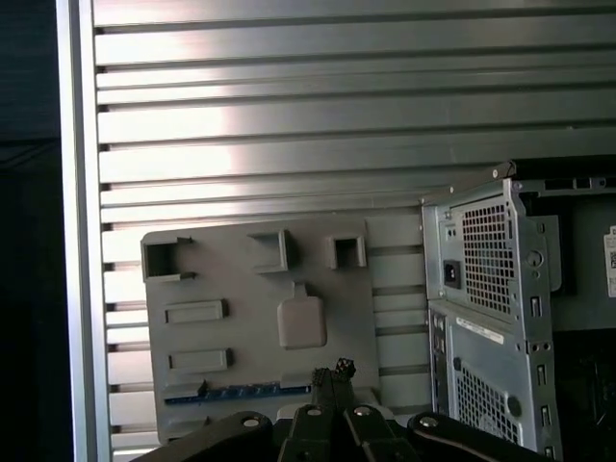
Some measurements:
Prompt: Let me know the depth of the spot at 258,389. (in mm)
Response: Looks like 357 mm.

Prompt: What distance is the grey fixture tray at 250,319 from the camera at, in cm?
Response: About 36.8 cm.

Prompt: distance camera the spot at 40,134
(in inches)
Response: Roughly 46.6 in from the viewpoint.

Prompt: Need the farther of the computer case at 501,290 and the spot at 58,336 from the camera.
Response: The farther one is the spot at 58,336.

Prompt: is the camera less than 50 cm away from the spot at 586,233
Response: Yes.

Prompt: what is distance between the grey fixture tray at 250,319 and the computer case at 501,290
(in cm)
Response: About 22.1 cm apart.

